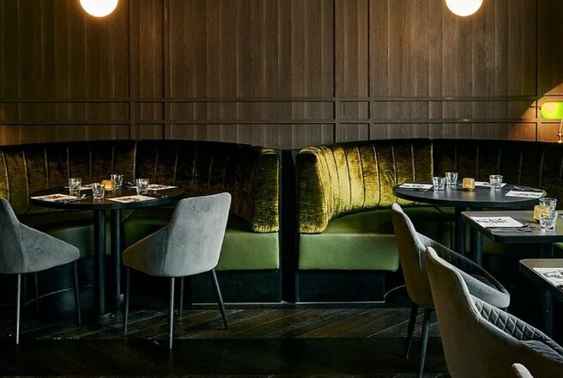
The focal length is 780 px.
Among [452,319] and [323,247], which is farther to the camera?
[323,247]

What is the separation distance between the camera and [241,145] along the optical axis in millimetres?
5858

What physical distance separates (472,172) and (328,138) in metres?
1.30

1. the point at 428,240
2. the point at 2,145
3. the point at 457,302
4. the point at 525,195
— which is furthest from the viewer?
the point at 2,145

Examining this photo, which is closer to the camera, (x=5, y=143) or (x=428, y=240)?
(x=428, y=240)

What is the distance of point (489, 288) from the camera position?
10.7 ft

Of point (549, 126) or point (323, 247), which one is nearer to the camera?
point (323, 247)

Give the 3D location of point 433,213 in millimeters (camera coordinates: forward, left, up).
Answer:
(5771, -1129, -181)

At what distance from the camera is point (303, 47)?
678 cm

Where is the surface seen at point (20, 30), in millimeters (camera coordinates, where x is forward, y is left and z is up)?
(6733, 2286, 1385)

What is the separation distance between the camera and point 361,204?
19.9 ft

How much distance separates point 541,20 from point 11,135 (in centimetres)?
477

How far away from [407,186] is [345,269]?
689mm

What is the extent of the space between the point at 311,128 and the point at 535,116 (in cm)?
198

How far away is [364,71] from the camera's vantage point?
267 inches

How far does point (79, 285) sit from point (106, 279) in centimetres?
20

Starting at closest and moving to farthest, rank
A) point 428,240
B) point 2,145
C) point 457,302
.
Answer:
point 457,302
point 428,240
point 2,145

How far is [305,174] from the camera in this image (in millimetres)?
5329

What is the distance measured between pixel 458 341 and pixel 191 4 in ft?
16.2

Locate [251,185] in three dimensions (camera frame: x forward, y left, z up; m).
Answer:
(5.47, 0.21, 0.02)

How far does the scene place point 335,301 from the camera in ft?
17.2

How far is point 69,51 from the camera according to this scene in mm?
6765

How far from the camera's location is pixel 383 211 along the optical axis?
234 inches
